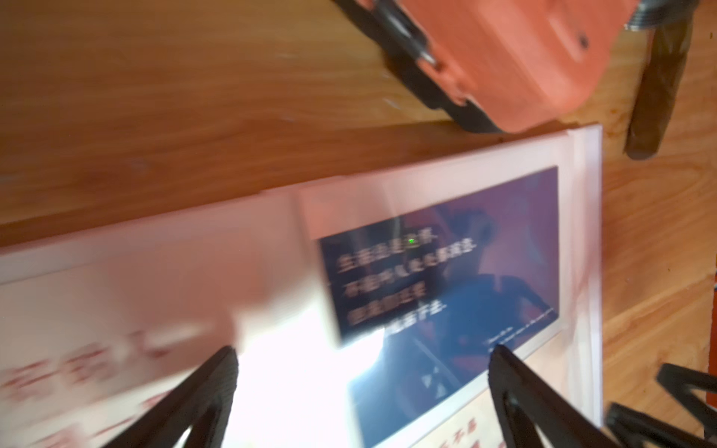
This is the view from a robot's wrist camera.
in gripper-cam coordinates, is the orange ribbed case @ (524, 58) an up move or a down move? Up
The orange ribbed case @ (524, 58) right of the gripper? (Y/N) Y
fingertips to the orange ribbed case @ (524, 58), forward component along the gripper's pointing direction only (millimetres)? About 34 mm
